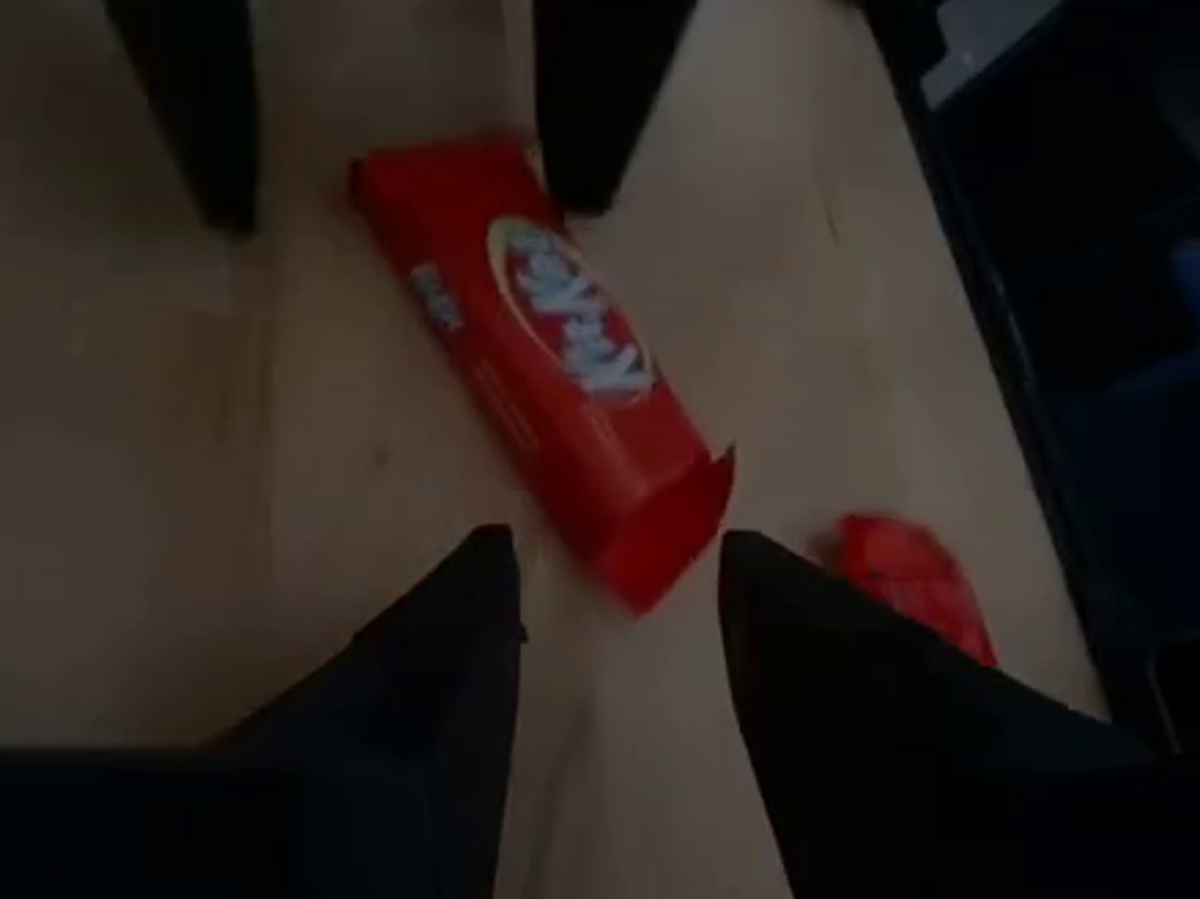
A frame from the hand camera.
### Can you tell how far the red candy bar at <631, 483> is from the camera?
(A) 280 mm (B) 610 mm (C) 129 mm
(C)

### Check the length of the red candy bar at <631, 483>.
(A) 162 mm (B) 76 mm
(B)

